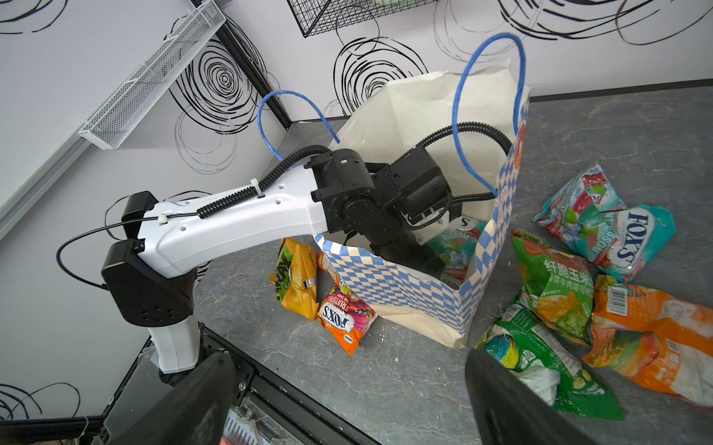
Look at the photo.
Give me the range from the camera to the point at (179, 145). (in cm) Roughly 72.6 cm
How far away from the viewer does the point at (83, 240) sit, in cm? Roughly 57.8 cm
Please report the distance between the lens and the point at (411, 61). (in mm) Roughly 662 mm
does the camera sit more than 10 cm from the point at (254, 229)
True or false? True
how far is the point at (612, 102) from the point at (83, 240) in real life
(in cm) Roughly 117.5 cm
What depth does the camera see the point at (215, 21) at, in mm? Roughly 687 mm
